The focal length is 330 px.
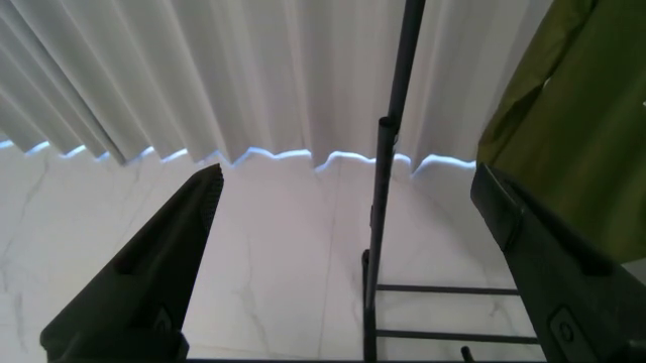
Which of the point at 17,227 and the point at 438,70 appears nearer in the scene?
the point at 438,70

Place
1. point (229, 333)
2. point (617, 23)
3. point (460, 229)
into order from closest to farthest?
point (617, 23)
point (229, 333)
point (460, 229)

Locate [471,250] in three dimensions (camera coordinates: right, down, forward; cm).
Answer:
(52.5, 23.6, 113.7)

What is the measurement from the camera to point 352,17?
3.352 ft

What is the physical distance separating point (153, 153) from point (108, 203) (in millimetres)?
304

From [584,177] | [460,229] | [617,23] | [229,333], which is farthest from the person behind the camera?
[460,229]

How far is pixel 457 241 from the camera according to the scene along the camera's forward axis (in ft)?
3.815

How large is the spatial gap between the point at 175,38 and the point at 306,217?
76.7cm

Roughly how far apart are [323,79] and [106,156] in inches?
43.72

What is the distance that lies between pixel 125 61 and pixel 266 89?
49.9 centimetres

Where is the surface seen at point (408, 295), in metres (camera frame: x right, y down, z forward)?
(0.278, 0.360, 1.040)

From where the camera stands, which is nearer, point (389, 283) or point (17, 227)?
point (389, 283)

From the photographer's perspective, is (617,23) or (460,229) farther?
(460,229)

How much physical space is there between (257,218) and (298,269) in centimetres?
27.4

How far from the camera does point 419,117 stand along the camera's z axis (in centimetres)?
120.5

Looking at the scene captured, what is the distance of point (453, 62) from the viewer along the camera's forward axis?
1058mm

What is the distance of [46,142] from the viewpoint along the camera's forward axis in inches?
61.85

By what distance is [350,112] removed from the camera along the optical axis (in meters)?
1.298

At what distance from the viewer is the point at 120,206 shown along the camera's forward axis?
1.341 meters

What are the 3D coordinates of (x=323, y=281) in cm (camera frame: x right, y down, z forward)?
(0.9, 32.9, 109.0)

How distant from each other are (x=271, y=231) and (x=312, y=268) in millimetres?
221

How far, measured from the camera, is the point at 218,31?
1078 mm

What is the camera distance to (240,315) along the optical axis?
1.029 meters
